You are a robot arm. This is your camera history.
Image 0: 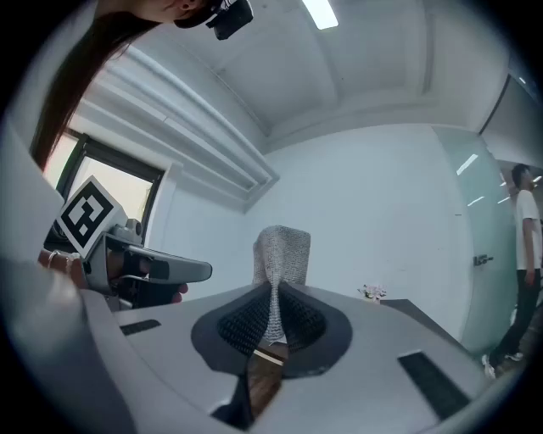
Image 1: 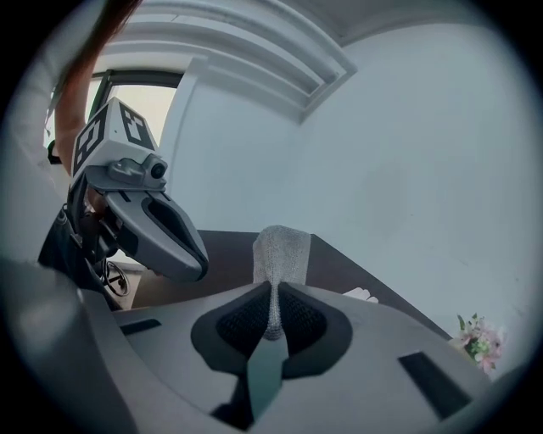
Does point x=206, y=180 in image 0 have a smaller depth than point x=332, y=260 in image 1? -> No.
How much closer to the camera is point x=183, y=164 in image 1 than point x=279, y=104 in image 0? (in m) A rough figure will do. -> 1.08 m.
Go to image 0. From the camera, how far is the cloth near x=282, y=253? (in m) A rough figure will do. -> 0.12 m.
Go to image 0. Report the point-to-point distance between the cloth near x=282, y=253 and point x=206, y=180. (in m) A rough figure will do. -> 1.50 m.
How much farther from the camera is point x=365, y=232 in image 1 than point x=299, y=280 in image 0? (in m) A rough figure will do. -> 0.43 m.
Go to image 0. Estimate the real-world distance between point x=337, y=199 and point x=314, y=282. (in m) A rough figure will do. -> 0.84 m.
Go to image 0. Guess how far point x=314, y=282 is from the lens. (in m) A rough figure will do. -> 1.11 m.
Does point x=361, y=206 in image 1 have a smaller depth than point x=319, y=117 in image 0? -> Yes.
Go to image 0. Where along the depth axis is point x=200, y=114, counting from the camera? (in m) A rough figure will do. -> 0.82 m.
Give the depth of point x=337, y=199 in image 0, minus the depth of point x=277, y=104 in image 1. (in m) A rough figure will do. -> 0.30 m.
